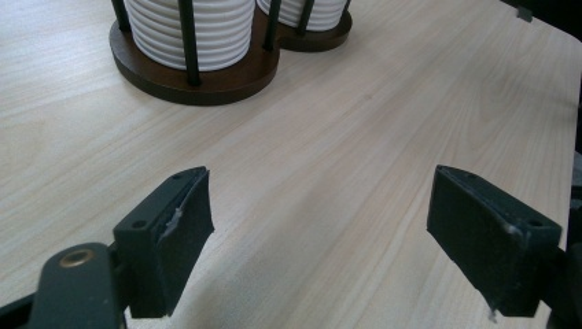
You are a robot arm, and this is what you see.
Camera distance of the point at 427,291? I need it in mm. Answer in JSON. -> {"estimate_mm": 140}
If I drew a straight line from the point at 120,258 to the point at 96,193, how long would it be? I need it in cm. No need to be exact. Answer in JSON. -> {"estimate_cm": 8}
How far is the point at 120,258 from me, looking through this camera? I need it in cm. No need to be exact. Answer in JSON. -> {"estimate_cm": 6}
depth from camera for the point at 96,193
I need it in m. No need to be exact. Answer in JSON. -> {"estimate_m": 0.13}
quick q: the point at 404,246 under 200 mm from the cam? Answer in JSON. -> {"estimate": true}
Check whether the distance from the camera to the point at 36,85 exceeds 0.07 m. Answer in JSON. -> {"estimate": true}
